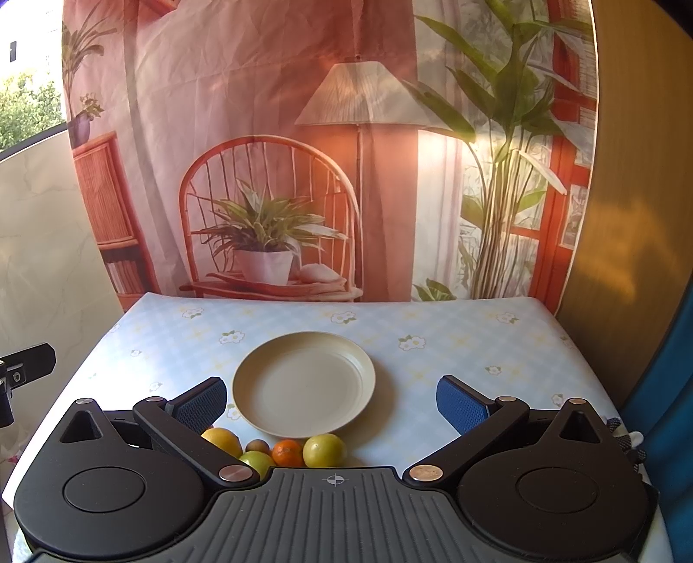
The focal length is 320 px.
Query: Find the distance between the printed backdrop @ (269, 108) and the camera.
Result: 51.8 cm
Query: How far would I have to move to get from the yellow fruit @ (223, 438) to the pale blue floral tablecloth @ (455, 347) in a straight line?
Result: 37.3 cm
Query: Judge whether the pale blue floral tablecloth @ (455, 347) lies more than 63 cm away from the camera. Answer yes or no.
Result: no
Query: From the printed backdrop @ (269, 108), how far is the cream plate @ (303, 386)?
Result: 49.0 cm
Query: Give me the direct distance from the spot at pixel (233, 323) to the spot at pixel (260, 328).
Result: 6.2 cm
